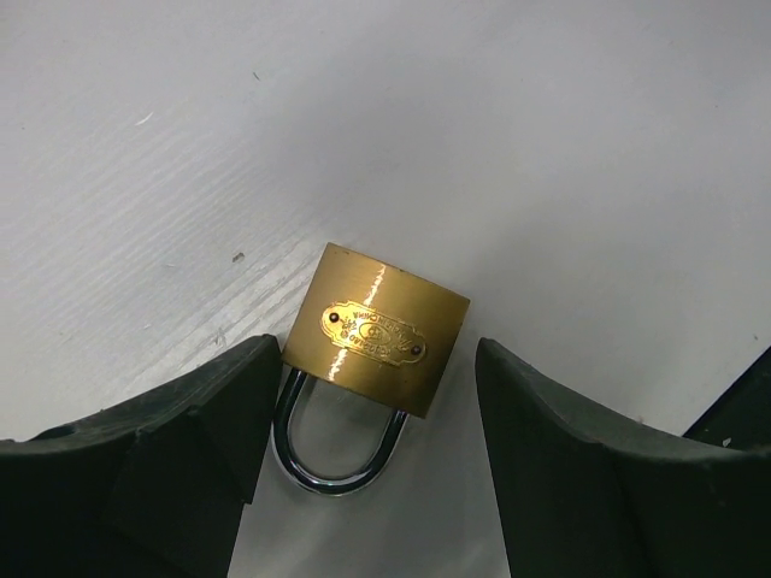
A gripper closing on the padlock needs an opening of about 2 in.
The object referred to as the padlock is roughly 3 in long.
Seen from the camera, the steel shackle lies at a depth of 6 in.
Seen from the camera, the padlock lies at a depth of 5 in.
